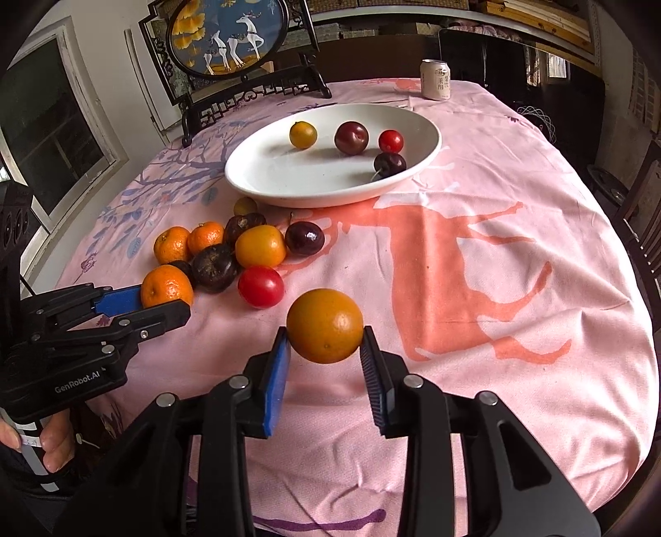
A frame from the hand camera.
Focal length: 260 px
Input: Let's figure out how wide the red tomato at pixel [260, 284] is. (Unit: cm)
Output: about 3 cm
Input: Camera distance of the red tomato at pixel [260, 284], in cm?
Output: about 16 cm
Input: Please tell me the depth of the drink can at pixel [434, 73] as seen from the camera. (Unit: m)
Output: about 0.36 m
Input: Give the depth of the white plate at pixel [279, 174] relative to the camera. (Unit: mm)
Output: about 280 mm
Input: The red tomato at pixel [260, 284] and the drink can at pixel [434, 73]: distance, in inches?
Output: about 20 in
